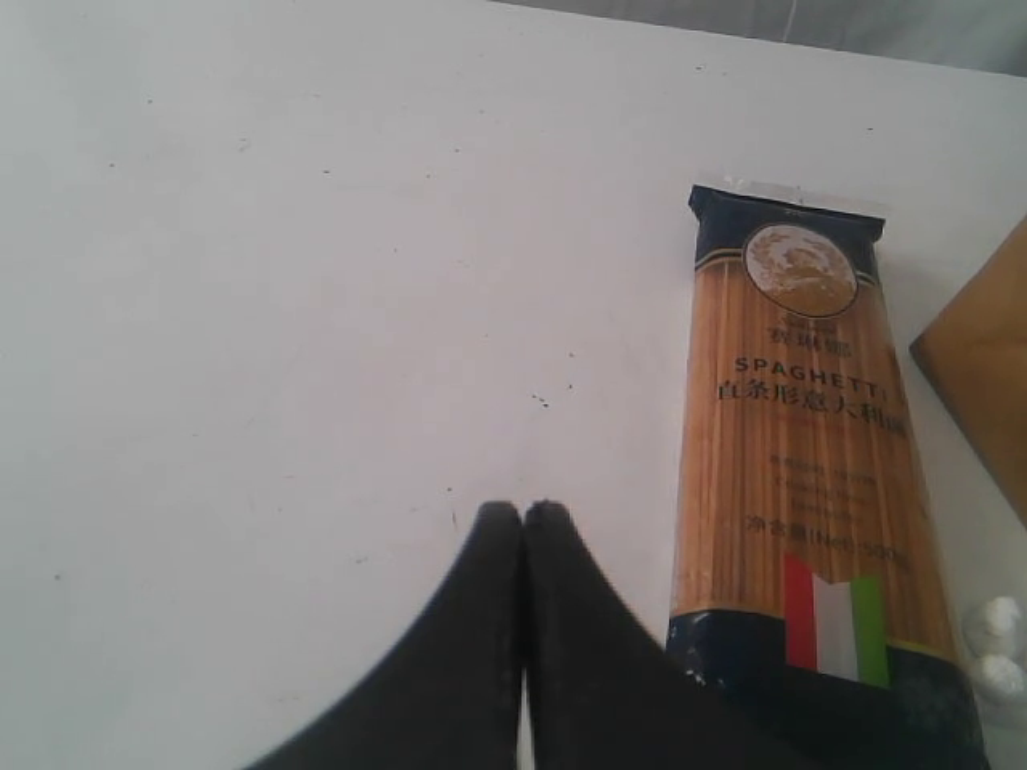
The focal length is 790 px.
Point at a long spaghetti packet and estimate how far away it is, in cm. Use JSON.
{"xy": [811, 610], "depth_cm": 24.1}
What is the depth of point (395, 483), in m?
0.30
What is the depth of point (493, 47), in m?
0.61
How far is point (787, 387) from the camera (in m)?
0.31
